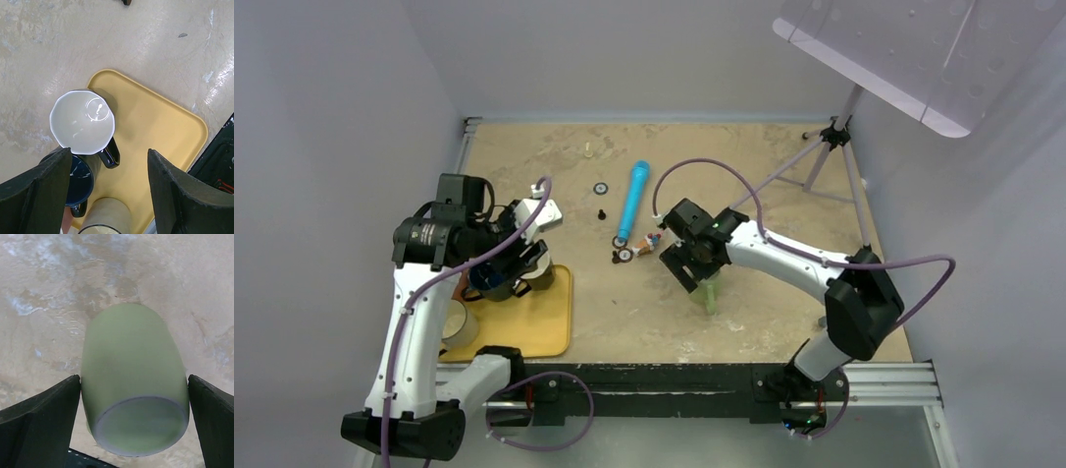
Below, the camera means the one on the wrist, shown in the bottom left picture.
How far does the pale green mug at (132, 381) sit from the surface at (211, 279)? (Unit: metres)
That's roughly 0.126 m.
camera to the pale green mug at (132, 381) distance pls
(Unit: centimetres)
11.3 cm or so.
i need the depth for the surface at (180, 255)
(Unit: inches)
I'd say 6.6 in.
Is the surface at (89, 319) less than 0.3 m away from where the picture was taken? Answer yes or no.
Yes
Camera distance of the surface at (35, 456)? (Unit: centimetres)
I'd say 8.9 cm.
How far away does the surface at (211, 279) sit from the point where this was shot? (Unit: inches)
That's 7.0 in.
